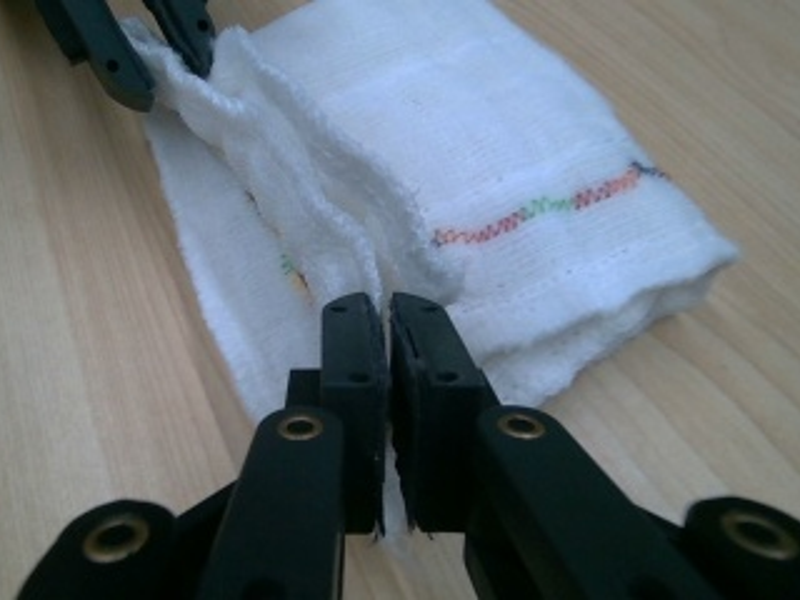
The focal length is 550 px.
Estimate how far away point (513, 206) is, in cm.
12.8
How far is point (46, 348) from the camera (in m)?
0.146
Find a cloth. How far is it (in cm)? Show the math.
Position in the image: (396, 153)
Edge pixels: (178, 232), (664, 174)
Apparent span = sqrt((664 - 178)^2 + (232 - 174)^2) = 489 px
Physical span: about 13.9 cm
Distance = focal length * physical span / apparent span = 550 * 13.9 / 489 = 15.6 cm
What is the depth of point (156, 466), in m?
0.131
